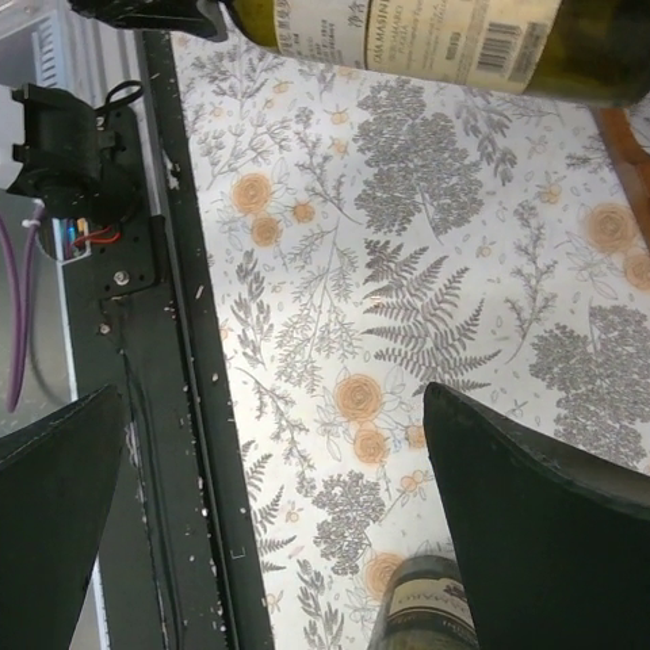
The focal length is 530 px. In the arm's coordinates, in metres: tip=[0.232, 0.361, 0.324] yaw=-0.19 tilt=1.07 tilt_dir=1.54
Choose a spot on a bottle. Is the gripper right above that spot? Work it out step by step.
Bottle: pixel (599, 53)
Spot straight below the gripper: (383, 416)
Error right in the image ~ 0.122 m
Error up in the image ~ 0.151 m
Image right, in the arm's axes = (cos(yaw), sin(yaw)) = (cos(-0.19), sin(-0.19)) = (0.982, -0.189)
Image up, in the arm's axes = (-sin(yaw), cos(yaw)) = (0.189, 0.982)
Move = error right * image right + error up * image up = 0.122 * (0.982, -0.189) + 0.151 * (0.189, 0.982) = (0.148, 0.125) m
Target = tip + move = (0.232, 0.361) + (0.148, 0.125) = (0.380, 0.486) m
Distance to move = sqrt(0.148**2 + 0.125**2) = 0.194 m
Lined up (within 0.02 m)? 0.194 >= 0.02, so no
